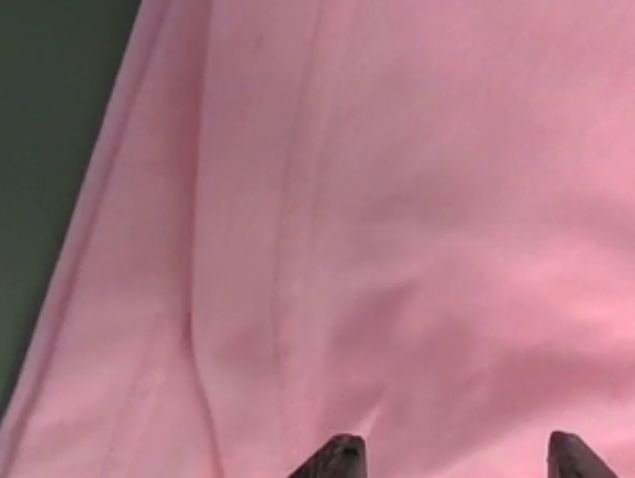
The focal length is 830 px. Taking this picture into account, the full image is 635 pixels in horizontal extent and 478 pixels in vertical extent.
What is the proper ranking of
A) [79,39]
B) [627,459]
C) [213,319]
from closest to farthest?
[79,39]
[213,319]
[627,459]

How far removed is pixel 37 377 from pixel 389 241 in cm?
7.3

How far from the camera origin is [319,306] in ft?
0.567

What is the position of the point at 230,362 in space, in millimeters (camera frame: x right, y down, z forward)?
(-18, 25, 174)

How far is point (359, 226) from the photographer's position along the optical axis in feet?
0.547

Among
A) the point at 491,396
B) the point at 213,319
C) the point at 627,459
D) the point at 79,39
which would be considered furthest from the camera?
the point at 627,459

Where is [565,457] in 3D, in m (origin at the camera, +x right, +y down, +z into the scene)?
(0.038, 0.033, 0.120)

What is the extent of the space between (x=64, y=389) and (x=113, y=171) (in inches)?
1.79

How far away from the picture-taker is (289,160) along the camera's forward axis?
0.158 m

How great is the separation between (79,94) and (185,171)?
0.021m

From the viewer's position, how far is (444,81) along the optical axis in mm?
158

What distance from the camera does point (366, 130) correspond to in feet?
0.520

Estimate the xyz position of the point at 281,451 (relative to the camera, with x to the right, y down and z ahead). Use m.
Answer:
(-0.008, 0.048, 0.186)

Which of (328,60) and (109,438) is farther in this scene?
(109,438)

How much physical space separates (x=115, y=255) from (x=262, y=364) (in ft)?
0.123

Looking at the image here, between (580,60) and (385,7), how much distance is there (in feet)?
0.135

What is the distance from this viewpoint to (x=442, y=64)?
15.6cm

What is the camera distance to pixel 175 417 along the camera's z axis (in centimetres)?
17.7

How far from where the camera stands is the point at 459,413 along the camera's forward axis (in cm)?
19.5

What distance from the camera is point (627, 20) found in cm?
15.9

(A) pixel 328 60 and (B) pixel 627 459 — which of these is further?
(B) pixel 627 459

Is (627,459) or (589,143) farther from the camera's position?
(627,459)

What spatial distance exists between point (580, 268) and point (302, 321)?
6.4cm
